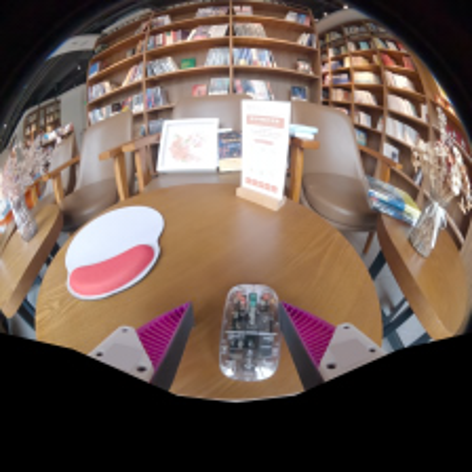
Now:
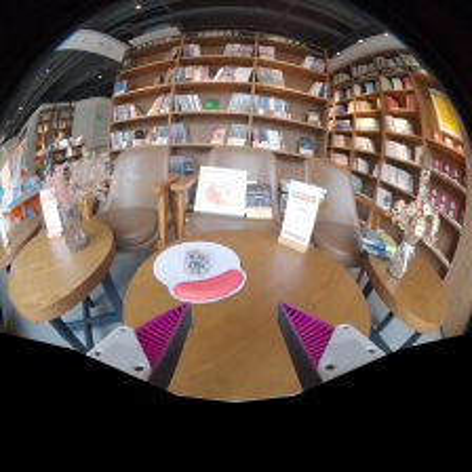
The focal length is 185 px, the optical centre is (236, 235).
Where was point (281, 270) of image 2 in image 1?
[225, 243]
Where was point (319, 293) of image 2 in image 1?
[288, 290]
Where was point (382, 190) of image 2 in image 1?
[388, 146]
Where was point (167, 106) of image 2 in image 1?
[140, 74]
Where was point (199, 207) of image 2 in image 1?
[163, 166]
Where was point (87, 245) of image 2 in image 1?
[35, 233]
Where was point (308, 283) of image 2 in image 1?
[270, 267]
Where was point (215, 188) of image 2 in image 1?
[182, 142]
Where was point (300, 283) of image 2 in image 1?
[253, 267]
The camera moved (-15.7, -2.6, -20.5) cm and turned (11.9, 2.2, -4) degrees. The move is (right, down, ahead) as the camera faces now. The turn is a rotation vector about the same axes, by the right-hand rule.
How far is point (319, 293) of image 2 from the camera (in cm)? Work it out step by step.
Same point in image 1: (288, 290)
Lens distortion: too large to triangulate
Depth ≈ 41.6 cm
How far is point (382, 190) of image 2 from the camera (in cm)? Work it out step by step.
Same point in image 1: (388, 146)
Lens distortion: too large to triangulate
Depth ≈ 186.5 cm
